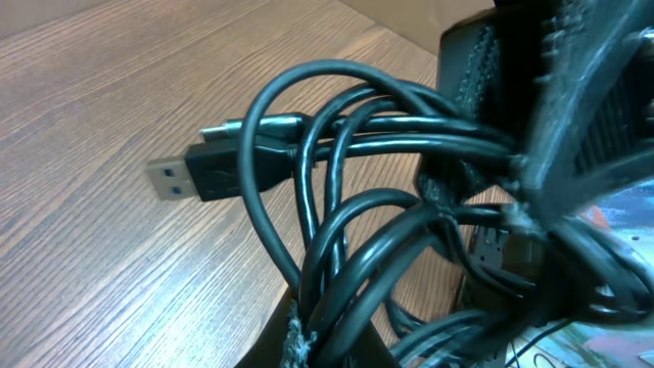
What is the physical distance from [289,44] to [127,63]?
0.292 metres

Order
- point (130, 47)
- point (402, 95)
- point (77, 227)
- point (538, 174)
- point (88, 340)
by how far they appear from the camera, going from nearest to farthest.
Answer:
1. point (538, 174)
2. point (402, 95)
3. point (88, 340)
4. point (77, 227)
5. point (130, 47)

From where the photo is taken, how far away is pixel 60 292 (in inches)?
12.92

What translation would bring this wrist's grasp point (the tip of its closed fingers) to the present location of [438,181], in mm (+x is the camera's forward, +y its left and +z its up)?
(11, -36, 35)

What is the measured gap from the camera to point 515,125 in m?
0.138

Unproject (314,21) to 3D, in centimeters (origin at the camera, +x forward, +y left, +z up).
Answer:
(72.9, 3.1, 35.7)

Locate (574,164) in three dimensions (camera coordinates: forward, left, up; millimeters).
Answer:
(86, -64, 5)

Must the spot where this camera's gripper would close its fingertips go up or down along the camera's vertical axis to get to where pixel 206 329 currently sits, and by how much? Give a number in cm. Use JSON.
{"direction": "down", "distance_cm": 11.8}

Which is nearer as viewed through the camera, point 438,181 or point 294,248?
point 438,181

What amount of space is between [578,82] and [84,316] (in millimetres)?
416

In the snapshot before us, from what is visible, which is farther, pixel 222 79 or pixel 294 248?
pixel 222 79

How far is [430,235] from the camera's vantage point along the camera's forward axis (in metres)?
0.089

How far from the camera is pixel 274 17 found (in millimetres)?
697

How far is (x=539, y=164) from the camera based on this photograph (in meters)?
0.080

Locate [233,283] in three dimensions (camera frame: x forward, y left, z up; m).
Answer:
(0.379, 0.108, -0.114)

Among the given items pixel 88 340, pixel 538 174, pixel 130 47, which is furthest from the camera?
pixel 130 47

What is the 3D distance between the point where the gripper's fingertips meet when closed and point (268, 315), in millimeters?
305

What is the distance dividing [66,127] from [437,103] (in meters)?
0.497

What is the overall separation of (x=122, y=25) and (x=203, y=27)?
0.133 m

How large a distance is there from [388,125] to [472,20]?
75 mm

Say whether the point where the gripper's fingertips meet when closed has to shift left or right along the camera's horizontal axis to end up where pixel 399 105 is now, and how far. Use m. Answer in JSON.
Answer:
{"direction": "right", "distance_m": 0.023}

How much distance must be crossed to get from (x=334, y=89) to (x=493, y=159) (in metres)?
0.546

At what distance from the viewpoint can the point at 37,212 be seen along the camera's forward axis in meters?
0.363

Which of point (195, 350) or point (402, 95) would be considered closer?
point (402, 95)

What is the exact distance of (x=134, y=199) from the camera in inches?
15.75

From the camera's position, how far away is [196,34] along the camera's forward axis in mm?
600

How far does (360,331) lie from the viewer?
0.224 feet
